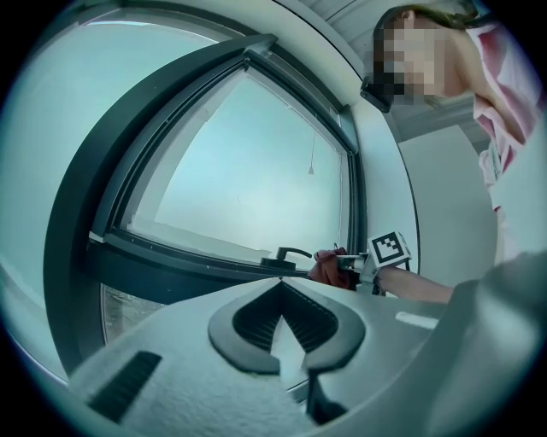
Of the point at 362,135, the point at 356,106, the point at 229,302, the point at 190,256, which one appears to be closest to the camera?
the point at 229,302

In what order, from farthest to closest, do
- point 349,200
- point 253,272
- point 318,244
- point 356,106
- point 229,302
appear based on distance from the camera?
point 356,106
point 349,200
point 318,244
point 253,272
point 229,302

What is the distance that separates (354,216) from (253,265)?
0.56m

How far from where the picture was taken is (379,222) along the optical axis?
563mm

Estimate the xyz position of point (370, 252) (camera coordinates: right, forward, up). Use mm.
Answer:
(186, 219, -72)

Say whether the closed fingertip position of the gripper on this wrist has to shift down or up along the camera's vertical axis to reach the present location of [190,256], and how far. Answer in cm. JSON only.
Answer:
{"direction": "down", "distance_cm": 2.3}

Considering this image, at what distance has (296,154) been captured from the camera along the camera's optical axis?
513 mm

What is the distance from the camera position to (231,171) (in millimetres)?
344

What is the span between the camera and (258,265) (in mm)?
306

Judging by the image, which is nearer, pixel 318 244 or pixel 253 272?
pixel 253 272

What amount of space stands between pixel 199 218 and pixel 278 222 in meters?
0.23

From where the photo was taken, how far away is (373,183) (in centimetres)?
63.6

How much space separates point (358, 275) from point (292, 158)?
18.10 inches

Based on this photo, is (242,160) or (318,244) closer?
(242,160)

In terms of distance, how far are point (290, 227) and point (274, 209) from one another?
0.08 meters

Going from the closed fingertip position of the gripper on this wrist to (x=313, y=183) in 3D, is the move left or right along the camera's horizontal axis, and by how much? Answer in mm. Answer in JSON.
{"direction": "right", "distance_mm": 153}

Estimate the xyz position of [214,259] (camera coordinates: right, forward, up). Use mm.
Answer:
(-128, 245, -89)

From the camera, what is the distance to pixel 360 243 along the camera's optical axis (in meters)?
0.57

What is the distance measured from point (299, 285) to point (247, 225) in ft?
0.92

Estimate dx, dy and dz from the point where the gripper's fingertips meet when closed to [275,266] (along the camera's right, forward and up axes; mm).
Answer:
(-11, 231, -86)

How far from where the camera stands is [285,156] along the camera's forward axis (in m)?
0.47

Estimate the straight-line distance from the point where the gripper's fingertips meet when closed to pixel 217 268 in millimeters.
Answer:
171

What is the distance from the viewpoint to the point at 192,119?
0.924ft

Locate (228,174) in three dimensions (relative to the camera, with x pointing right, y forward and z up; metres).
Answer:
(-0.134, 0.339, 0.116)

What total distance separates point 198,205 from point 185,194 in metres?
0.04

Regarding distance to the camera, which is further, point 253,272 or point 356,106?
point 356,106

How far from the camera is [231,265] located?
253 mm
